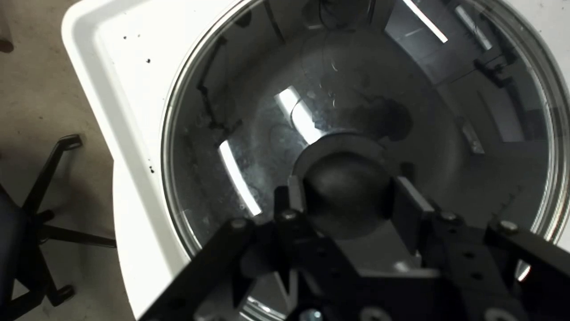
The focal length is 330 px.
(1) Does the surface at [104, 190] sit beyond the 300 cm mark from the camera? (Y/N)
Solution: N.
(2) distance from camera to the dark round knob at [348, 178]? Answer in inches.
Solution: 6 in.
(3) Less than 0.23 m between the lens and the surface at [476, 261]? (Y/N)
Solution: Y.
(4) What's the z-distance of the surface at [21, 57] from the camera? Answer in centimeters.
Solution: 115 cm.
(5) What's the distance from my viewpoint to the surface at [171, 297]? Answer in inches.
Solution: 3 in.
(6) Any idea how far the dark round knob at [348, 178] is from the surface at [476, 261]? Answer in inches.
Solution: 3 in.
